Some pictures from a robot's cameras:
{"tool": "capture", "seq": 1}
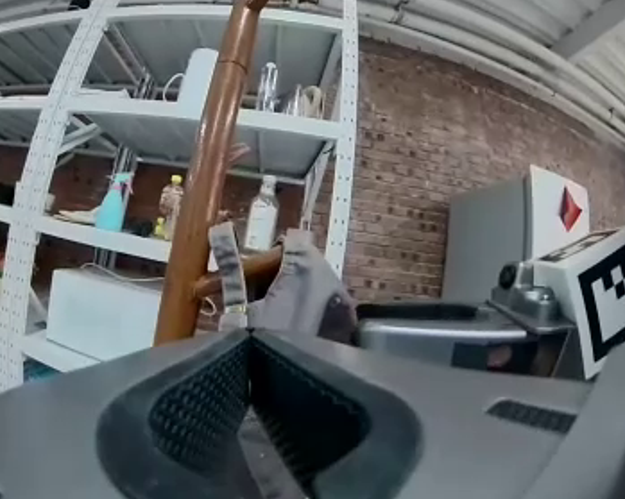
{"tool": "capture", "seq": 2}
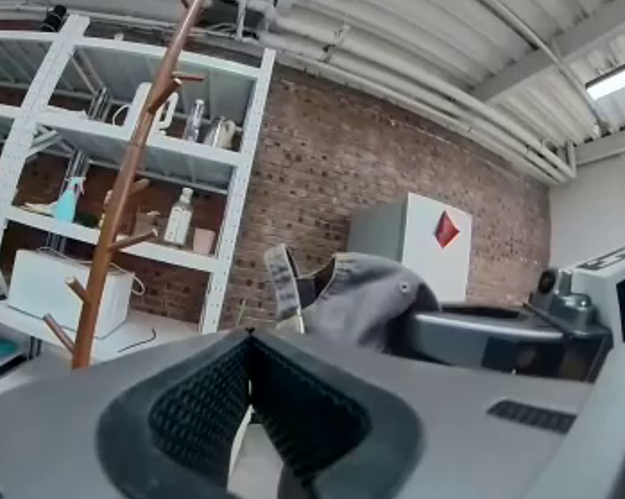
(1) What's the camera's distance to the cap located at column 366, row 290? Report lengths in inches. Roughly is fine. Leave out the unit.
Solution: 7
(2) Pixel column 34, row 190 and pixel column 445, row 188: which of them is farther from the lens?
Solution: pixel column 445, row 188
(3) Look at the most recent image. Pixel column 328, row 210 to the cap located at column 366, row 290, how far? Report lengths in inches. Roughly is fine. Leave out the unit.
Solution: 66
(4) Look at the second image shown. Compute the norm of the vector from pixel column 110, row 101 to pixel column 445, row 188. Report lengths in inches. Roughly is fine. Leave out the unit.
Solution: 105
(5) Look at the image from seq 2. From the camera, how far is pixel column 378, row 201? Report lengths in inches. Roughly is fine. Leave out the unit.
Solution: 79
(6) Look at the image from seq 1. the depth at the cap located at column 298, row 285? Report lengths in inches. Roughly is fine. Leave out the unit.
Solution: 7
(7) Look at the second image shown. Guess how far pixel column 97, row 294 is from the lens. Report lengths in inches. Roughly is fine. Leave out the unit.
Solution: 15
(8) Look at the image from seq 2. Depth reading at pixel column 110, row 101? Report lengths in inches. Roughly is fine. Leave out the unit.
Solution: 48
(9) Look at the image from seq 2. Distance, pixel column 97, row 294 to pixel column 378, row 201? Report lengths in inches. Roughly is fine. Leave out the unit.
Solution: 74
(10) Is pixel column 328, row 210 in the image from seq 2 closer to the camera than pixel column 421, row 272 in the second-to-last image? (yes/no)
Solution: no
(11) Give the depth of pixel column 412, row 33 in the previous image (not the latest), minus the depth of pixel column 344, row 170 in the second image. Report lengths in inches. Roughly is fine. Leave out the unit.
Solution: -22
